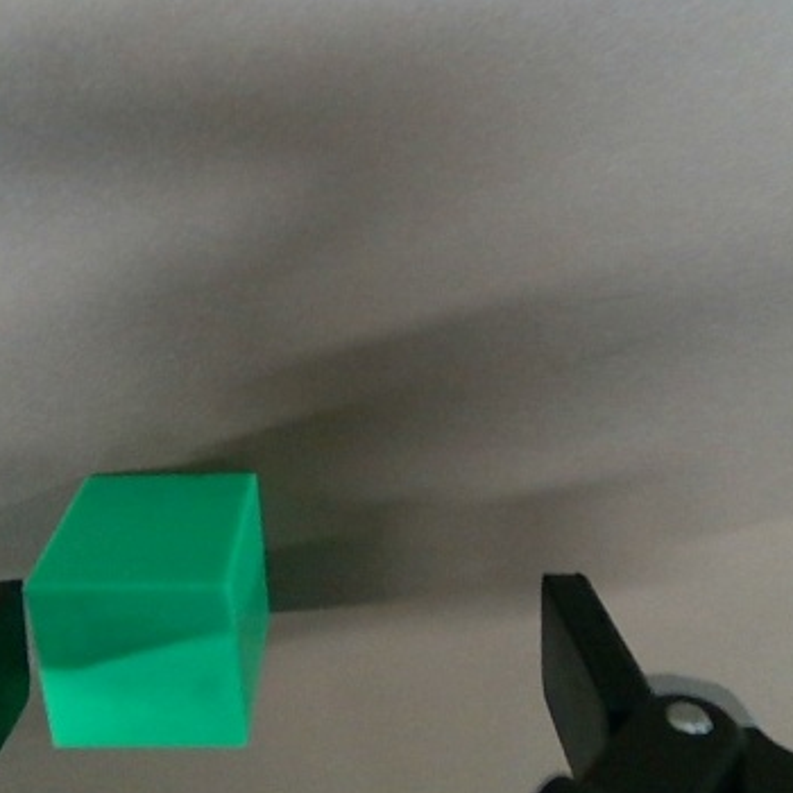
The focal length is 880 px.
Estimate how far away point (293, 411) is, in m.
0.170
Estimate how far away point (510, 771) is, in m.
0.197
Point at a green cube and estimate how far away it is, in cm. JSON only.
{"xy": [148, 581], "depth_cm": 14.1}
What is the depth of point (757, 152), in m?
0.150
